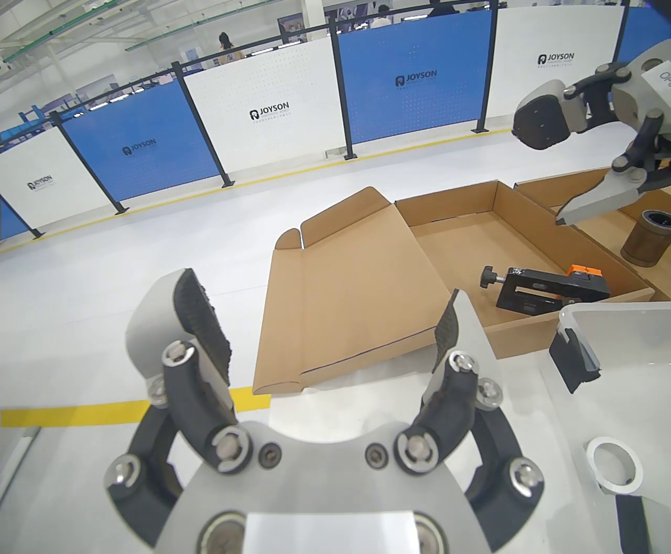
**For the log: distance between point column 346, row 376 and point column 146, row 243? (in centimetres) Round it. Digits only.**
240

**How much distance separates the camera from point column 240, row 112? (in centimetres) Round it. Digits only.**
238

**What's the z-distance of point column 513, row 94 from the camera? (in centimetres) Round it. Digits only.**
244

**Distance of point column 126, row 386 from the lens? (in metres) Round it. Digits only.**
1.10

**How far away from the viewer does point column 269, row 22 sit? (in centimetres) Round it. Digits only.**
252

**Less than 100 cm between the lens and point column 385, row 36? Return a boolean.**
false

